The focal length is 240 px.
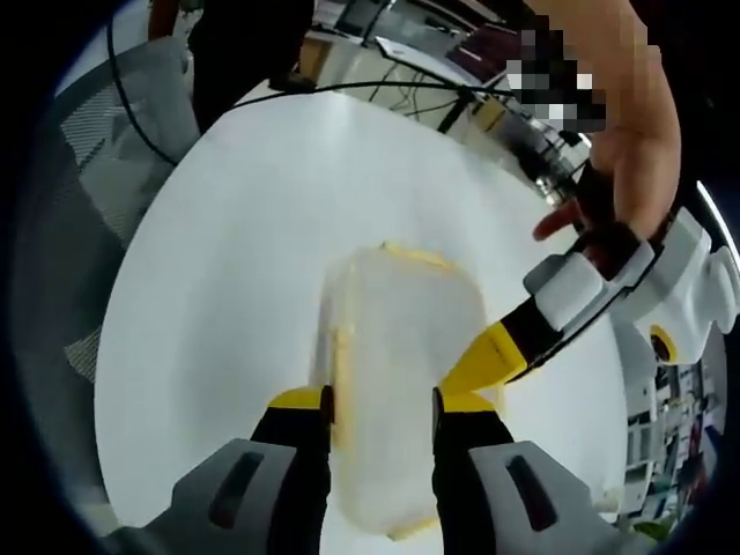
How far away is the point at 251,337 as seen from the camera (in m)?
0.16

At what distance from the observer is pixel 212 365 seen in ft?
0.45

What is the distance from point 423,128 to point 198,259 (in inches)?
21.09

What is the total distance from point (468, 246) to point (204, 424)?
354mm

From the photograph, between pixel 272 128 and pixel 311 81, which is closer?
pixel 272 128

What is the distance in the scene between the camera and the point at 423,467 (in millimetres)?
163

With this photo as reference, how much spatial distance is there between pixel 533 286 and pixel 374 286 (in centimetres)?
14.7

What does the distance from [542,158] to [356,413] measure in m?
5.46

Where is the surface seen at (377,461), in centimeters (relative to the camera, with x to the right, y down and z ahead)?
(-0.2, 14.0, 15.3)

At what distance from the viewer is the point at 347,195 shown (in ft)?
0.89

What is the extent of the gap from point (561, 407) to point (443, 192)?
397 mm

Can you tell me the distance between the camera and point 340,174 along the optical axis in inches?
11.20

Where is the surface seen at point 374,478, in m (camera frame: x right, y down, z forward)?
(-0.005, 0.152, 0.145)

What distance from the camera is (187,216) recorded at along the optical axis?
0.575 ft

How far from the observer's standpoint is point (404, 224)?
0.938 ft

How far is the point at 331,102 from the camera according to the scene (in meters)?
0.39

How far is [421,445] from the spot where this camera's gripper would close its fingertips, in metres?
0.10

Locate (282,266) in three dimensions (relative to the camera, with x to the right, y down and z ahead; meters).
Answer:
(-0.084, -0.013, 0.199)

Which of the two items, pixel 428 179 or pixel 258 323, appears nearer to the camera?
pixel 258 323

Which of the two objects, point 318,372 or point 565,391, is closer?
point 318,372

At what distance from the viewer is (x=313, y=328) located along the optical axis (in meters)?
0.19

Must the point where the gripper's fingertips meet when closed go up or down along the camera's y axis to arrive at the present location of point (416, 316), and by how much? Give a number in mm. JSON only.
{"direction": "up", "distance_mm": 22}

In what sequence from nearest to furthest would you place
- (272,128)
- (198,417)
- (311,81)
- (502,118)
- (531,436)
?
(198,417) → (531,436) → (272,128) → (311,81) → (502,118)

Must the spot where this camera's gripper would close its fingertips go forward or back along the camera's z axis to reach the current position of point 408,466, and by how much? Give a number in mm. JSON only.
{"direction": "forward", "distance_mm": 32}

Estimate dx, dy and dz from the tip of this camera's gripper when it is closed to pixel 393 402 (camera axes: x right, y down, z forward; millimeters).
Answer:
(-1, 43, 55)

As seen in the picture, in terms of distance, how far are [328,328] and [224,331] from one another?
0.274ft

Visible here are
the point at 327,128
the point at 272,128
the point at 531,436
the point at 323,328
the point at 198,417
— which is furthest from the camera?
the point at 327,128
